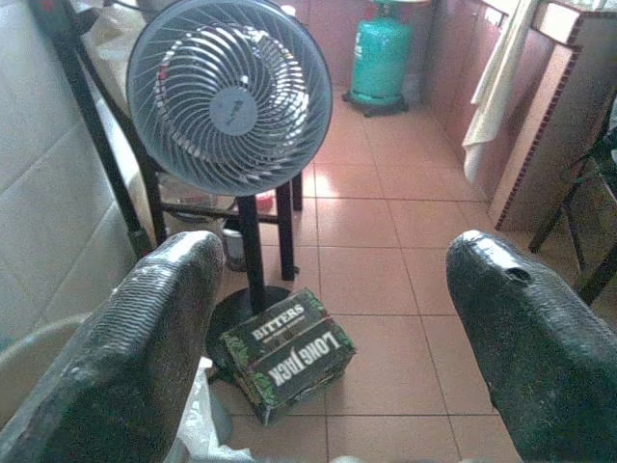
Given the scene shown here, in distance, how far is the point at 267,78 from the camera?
18.62 inches

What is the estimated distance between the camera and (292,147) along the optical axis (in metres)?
0.52

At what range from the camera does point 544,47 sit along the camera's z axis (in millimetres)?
1089

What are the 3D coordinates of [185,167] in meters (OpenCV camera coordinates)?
(-0.161, -0.081, 0.502)

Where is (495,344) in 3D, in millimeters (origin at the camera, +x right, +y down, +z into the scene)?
(36, 23, 77)

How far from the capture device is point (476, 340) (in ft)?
0.28

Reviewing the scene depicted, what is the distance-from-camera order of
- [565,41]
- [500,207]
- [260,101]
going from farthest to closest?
1. [500,207]
2. [565,41]
3. [260,101]

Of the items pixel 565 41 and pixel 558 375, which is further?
pixel 565 41

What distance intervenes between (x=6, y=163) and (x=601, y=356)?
78.6cm

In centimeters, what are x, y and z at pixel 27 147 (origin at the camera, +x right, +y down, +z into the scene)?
(-48.7, -14.4, 66.8)

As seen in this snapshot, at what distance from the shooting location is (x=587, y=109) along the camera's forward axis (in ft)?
3.52

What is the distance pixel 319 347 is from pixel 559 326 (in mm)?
796

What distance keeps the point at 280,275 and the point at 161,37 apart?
0.78m

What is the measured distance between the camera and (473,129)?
131.8cm

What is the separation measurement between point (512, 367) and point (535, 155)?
1279 millimetres

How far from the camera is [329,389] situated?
885 mm

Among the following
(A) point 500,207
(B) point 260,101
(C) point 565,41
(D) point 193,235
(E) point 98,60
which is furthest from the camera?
(A) point 500,207

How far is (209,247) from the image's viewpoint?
0.301 ft

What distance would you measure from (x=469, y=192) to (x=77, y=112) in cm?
126.3

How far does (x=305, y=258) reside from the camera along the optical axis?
1174mm

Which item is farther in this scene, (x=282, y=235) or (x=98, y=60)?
(x=282, y=235)

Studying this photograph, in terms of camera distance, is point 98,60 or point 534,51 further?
point 534,51
